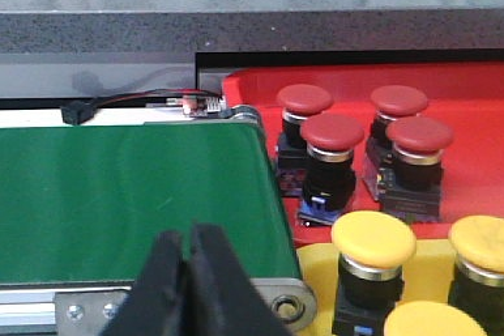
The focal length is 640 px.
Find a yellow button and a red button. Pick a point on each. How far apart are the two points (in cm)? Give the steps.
Yellow button: pixel (374, 238), depth ≈ 29.6 cm
Red button: pixel (330, 131), depth ≈ 39.2 cm
Offset across the image ≈ 4.5 cm
Depth offset = 39.2 − 29.6 = 9.6 cm
Distance = √(offset across the image² + depth offset²) = √(4.5² + 9.6²) = 10.6 cm
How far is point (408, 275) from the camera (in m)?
0.359
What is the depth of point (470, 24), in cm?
55.9
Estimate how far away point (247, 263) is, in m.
0.294
